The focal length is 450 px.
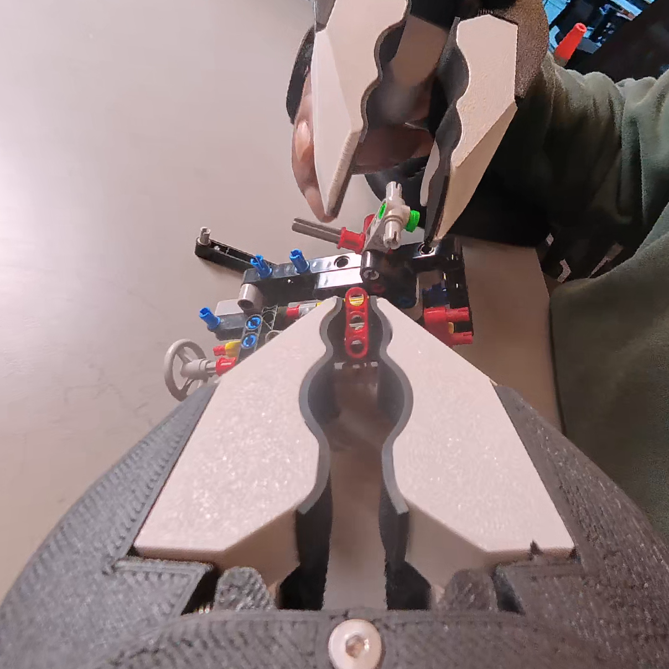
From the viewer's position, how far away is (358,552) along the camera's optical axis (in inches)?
6.95

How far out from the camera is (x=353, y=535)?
180 mm

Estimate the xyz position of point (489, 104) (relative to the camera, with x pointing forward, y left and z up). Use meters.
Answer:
(0.157, -0.056, 0.082)

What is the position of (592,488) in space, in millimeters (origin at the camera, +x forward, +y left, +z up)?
(71, -43, -26)

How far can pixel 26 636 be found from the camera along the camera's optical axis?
56mm

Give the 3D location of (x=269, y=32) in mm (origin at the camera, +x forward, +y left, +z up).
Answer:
(461, 62, 304)

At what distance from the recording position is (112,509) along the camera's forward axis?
71mm

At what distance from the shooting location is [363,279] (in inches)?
5.67

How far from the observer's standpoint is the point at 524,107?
1.001 ft

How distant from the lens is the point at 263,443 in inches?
3.23

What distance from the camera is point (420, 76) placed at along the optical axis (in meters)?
0.202

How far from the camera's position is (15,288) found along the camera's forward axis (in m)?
0.197
